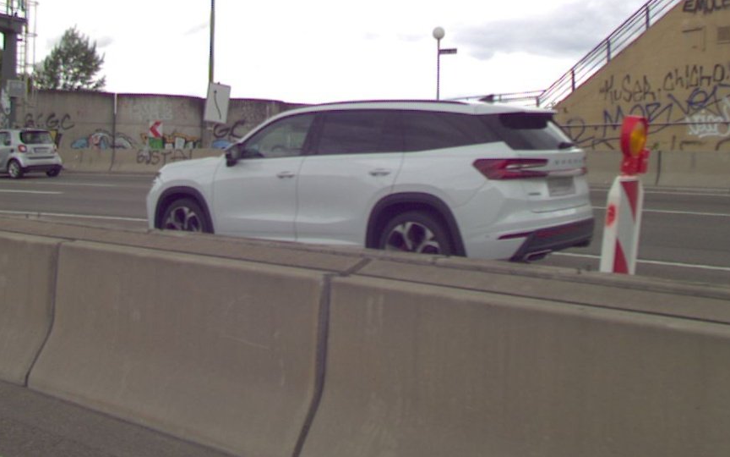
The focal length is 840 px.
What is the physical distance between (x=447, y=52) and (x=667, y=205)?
2457 centimetres

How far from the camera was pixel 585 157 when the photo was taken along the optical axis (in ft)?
20.5

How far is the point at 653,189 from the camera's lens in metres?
6.00

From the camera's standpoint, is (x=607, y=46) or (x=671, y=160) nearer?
(x=671, y=160)

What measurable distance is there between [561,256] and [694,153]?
1.17 m

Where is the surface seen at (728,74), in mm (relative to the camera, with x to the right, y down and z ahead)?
(8562, -3569, 20416)

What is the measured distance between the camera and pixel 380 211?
7.17m

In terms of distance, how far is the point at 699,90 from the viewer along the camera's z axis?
69.5 ft

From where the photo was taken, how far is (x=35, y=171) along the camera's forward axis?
24421 mm

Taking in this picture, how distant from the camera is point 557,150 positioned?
6460mm

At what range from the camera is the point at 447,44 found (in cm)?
2980

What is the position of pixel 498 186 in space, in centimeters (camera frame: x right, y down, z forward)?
(100, -32, 651)

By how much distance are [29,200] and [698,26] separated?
644 inches

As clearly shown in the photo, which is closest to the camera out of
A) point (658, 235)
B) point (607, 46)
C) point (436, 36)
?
point (658, 235)

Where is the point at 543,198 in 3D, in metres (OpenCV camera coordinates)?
(1.30, -0.23, 6.34)

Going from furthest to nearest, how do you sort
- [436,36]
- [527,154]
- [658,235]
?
1. [436,36]
2. [527,154]
3. [658,235]

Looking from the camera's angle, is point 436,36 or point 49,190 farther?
point 436,36

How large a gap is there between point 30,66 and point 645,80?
23.0 metres

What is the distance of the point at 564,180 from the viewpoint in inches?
245

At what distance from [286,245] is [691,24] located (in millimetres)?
16733

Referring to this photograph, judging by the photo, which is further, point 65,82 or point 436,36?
point 65,82

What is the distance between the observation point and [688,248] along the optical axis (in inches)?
240

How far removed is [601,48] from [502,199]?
18.7m
